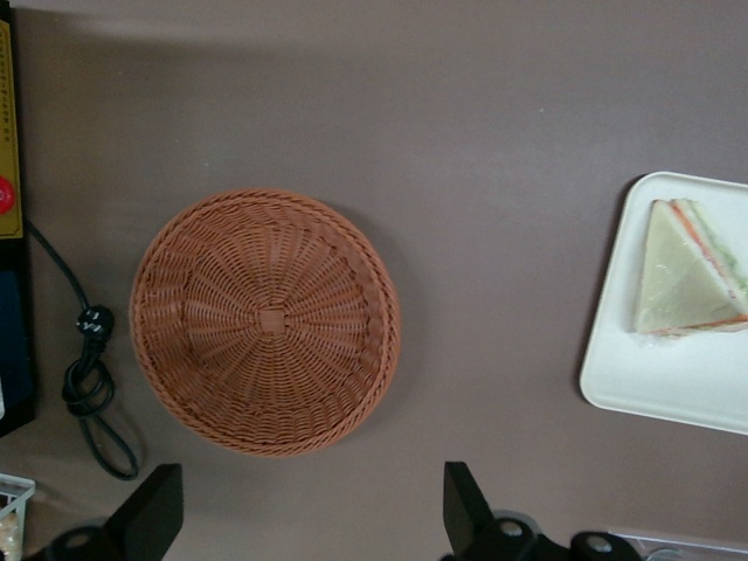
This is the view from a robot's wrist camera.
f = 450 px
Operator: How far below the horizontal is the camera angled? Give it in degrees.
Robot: 81°
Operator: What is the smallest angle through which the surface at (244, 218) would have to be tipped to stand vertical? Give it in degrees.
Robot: 31°
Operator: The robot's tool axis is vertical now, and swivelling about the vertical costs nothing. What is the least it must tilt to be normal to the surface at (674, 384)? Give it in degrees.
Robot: 0°
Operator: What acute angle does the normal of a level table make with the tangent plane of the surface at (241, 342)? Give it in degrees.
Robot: 89°
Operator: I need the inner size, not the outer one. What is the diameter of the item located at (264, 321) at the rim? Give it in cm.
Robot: 27.3 centimetres
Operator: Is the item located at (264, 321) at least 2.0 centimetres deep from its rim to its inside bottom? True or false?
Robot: true
